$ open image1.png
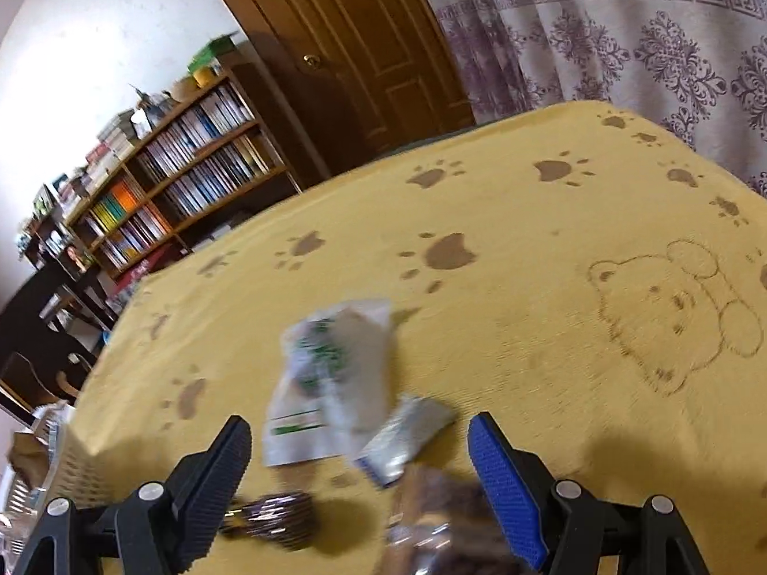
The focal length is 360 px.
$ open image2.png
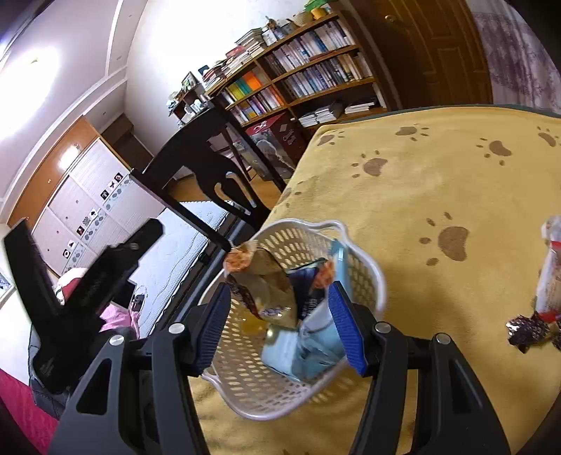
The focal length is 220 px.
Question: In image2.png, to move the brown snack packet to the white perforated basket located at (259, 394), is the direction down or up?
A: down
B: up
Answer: A

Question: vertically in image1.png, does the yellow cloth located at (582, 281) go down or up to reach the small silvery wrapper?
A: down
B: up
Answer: A

